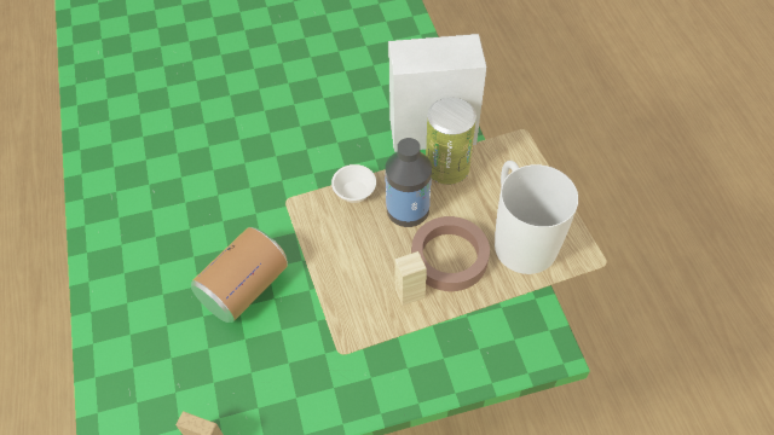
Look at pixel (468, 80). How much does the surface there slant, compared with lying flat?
90 degrees

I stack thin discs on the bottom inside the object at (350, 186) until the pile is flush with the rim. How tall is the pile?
2 cm

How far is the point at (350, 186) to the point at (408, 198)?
13 cm

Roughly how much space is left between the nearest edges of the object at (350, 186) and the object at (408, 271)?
14 cm

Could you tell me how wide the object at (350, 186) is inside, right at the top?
6 cm

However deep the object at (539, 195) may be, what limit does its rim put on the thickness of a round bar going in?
9 cm

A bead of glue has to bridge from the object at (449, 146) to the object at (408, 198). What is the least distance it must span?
3 cm

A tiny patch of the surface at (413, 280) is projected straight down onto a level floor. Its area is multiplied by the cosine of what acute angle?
90 degrees

